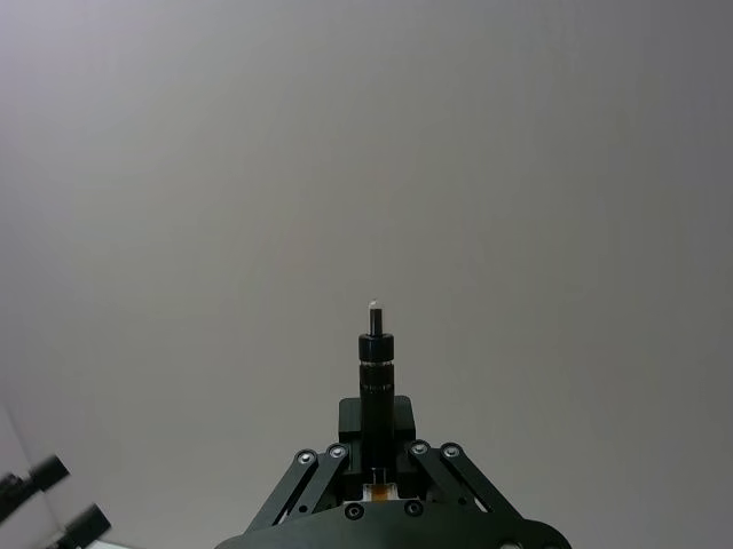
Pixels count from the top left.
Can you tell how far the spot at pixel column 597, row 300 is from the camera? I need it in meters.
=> It's 0.338m away.
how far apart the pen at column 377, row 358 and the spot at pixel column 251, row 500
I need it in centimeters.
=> I'd say 49.7cm.
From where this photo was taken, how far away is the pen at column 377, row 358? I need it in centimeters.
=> Close to 14.4cm.
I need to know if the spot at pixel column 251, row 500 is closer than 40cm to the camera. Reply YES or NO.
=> NO
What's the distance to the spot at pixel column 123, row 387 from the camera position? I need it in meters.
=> Estimated at 0.593m.
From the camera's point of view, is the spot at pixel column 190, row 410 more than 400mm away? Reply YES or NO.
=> YES
